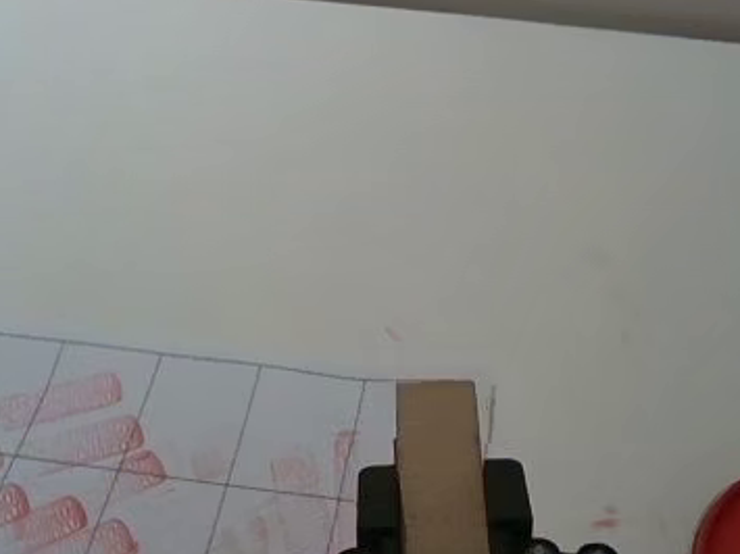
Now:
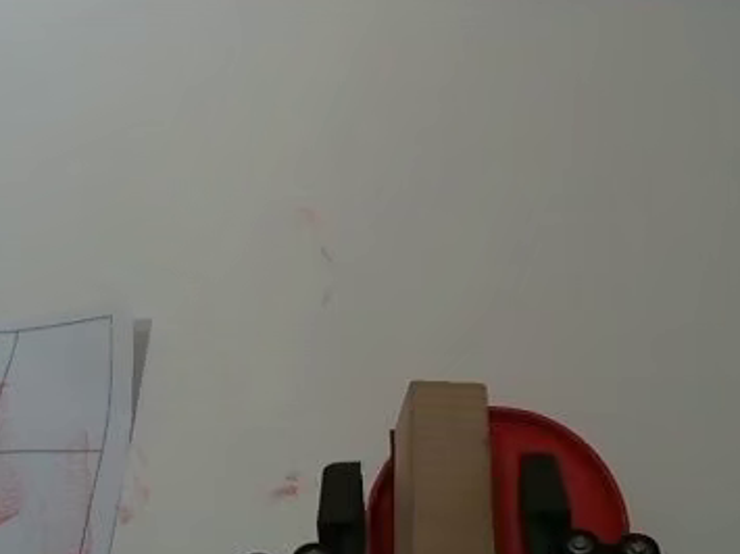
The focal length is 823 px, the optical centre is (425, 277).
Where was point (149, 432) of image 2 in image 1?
hidden
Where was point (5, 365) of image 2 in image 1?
[355, 411]
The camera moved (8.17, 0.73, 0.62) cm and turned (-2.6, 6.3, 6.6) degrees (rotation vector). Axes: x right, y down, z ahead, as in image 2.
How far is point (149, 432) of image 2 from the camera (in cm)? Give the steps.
Match in image 1: hidden, so can't triangulate
Depth by eye ≈ 23.7 cm
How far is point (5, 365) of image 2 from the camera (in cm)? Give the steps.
Match in image 1: (355, 411)
Lens distortion: small
Without the rotation = (355, 411) rotated by (2.6, -6.3, -6.6) degrees = (278, 387)
Shift in x = 278 - 5 = 273 px
Pixels from centre = 278 - 425 = -147 px
Depth = (focal length · move right - pixels from centre · move ahead) / shift = (823 · 8.17 - (-147) · 0.62) / 273 = (6723.91 - (-91.14)) / 273 = 6815.05 / 273 = 25.0 cm
